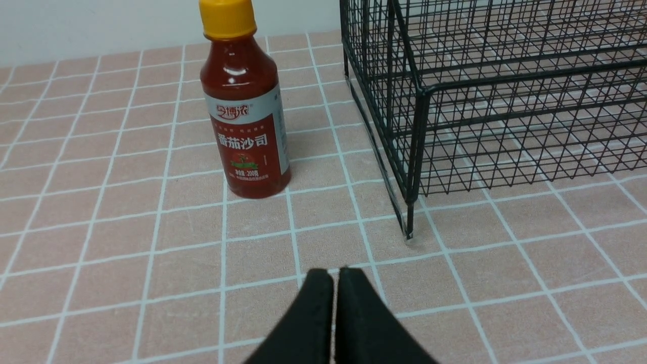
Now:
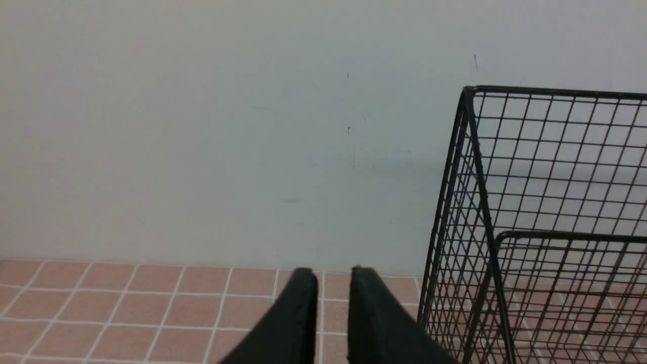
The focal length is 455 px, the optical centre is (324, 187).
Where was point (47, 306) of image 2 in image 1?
[33, 89]
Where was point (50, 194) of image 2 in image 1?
out of view
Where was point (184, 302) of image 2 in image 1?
[153, 70]
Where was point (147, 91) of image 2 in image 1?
out of view
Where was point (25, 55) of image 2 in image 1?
out of view
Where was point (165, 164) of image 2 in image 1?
out of view
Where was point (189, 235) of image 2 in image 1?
[141, 14]
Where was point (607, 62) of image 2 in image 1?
out of view
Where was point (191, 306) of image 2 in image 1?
[160, 71]
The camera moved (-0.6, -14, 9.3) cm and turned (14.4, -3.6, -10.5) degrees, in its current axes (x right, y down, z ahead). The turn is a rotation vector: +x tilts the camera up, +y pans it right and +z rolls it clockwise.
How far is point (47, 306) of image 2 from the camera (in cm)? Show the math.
Same point in image 1: (33, 89)
Lens distortion: small
Corrected for the turn = (33, 89) rotated by (-14.4, 3.6, 10.5) degrees = (91, 161)
Parallax in y = 161 - 306 = -145 px
Pixels from centre = 161 - 187 = -26 px
Depth = (focal length · move down - pixels from centre · move ahead) / parallax = (455 · (-14) - (-26) · 9.3) / (-145) = (-6370 - (-241.8)) / (-145) = -6128.2 / (-145) = 42.3 cm
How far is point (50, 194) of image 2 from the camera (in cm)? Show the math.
Same point in image 1: out of view, so can't triangulate
Depth ≈ 44.0 cm
